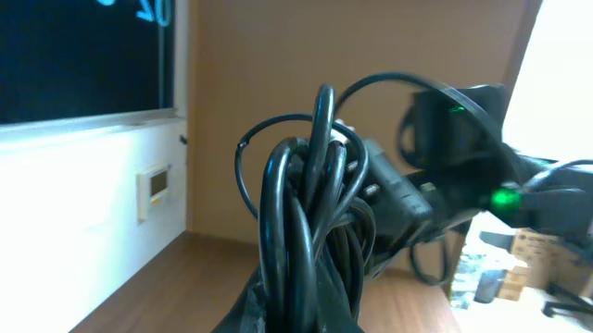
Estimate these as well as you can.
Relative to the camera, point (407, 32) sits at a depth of 75.6 centimetres.
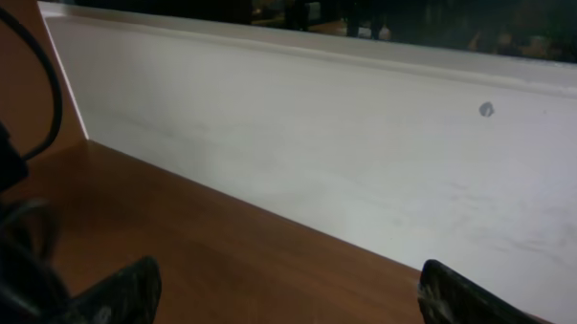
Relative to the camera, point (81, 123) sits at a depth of 99.0 centimetres.
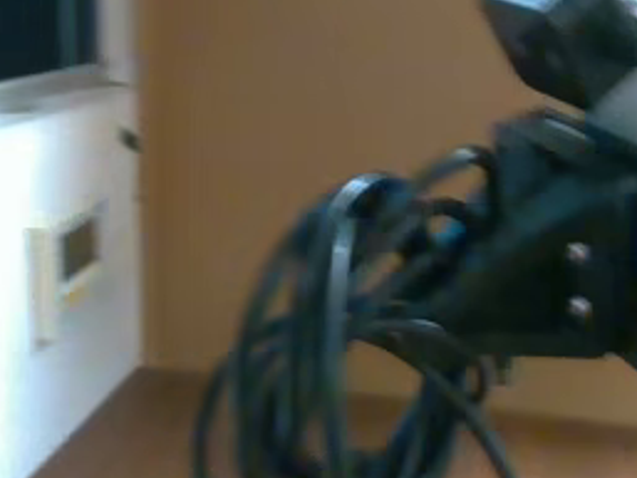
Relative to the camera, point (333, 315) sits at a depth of 22.4 centimetres.
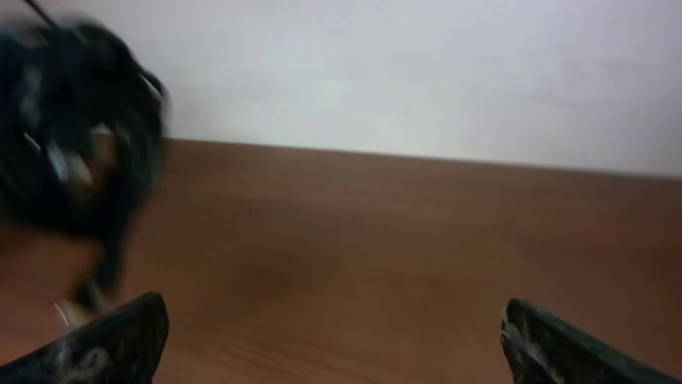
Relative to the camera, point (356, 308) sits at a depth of 46.2 centimetres.
